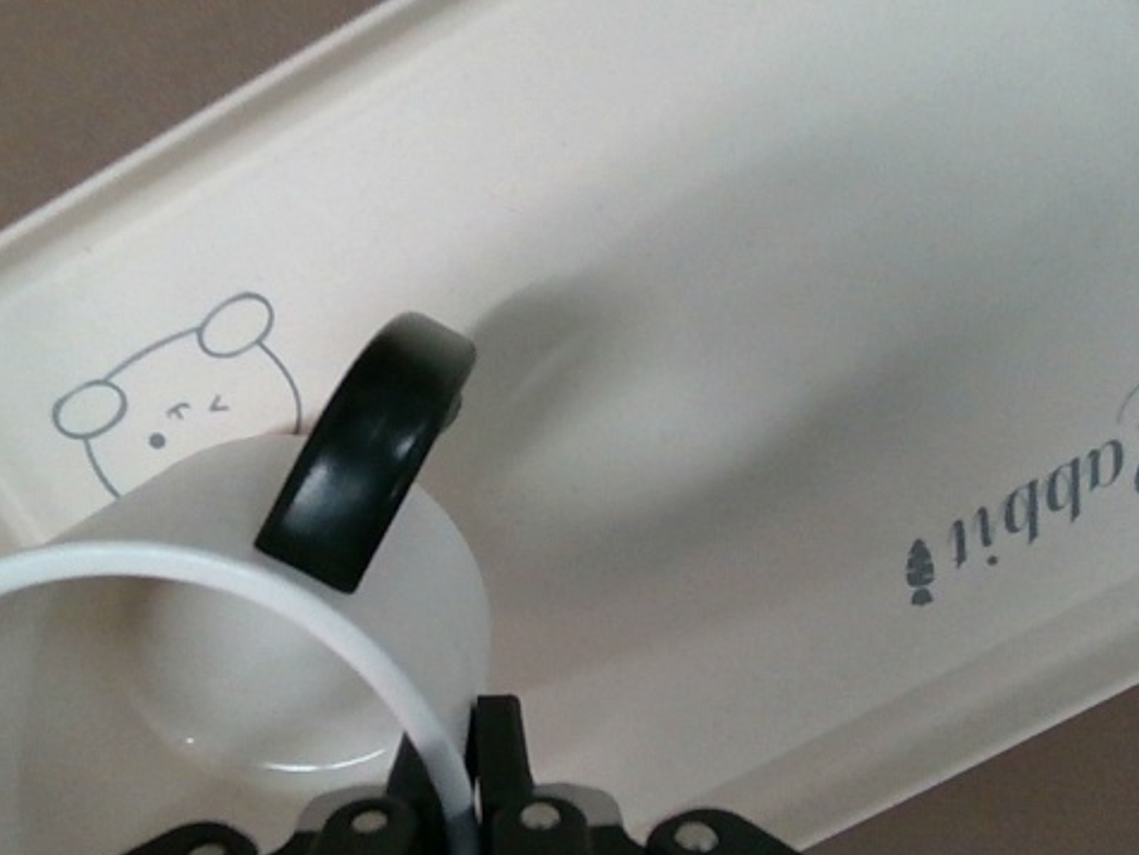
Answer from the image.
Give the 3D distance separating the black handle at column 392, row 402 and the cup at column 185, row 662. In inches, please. 3.8 inches.
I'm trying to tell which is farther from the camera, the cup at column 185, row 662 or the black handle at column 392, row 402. The cup.
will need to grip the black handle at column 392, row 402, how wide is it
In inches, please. 0.6 inches.
